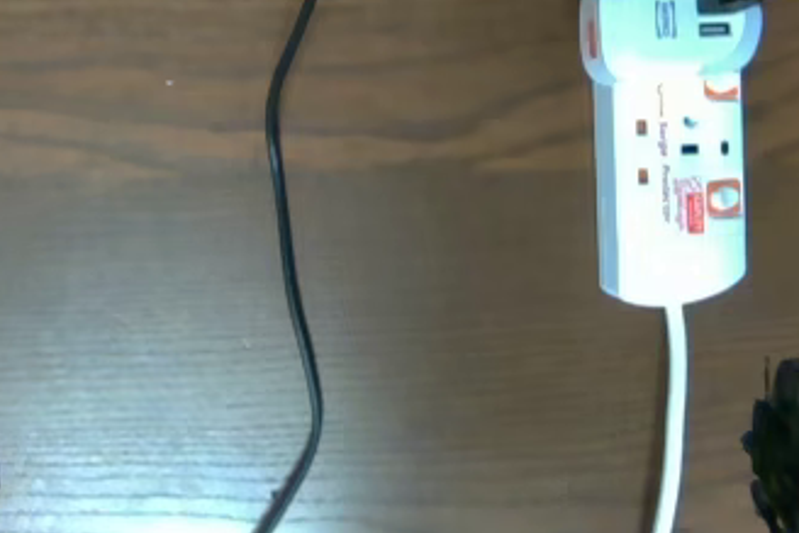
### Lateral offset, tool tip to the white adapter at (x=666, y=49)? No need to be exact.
Something like 13 cm right.

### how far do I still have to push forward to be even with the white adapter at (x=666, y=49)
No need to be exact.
24 cm from the fingertips.

